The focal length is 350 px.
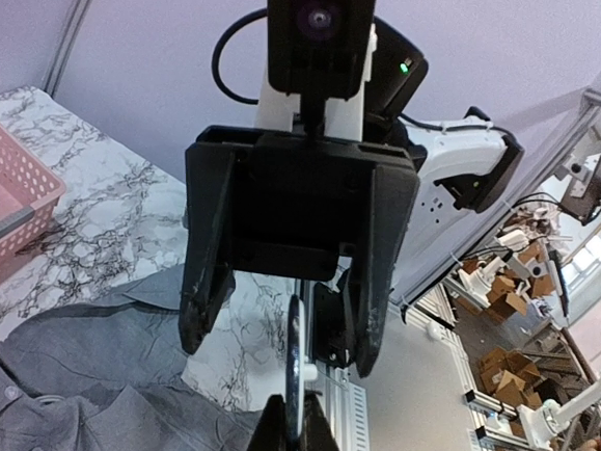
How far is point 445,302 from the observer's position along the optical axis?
3.701 ft

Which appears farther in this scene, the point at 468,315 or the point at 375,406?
the point at 468,315

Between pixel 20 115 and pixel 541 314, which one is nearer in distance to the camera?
pixel 20 115

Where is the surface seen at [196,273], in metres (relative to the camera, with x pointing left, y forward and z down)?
(0.032, 0.104, 0.015)

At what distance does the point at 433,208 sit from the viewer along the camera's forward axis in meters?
0.490

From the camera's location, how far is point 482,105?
630mm

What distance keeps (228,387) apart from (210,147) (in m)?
0.363

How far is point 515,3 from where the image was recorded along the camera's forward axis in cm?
51.9

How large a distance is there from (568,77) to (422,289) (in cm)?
62.6

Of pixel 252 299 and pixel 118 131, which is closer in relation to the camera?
pixel 252 299

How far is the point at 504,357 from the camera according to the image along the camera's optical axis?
2518 millimetres

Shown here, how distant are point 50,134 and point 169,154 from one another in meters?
0.265

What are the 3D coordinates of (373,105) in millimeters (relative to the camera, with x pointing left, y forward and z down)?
(-45, 208, -74)

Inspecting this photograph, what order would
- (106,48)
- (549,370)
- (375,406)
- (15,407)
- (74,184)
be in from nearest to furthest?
(15,407), (74,184), (375,406), (106,48), (549,370)

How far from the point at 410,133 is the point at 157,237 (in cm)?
40.4

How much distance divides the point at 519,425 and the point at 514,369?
2253 millimetres

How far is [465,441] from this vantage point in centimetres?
62.0

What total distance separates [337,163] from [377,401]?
555mm

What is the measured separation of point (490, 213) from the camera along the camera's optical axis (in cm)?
74.2

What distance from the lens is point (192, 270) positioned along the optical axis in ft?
0.342

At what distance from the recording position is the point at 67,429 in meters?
0.201

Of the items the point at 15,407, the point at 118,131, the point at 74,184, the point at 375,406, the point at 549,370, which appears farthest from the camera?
the point at 549,370

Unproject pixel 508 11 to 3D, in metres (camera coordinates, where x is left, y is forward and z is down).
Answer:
(-0.413, 0.530, -0.420)
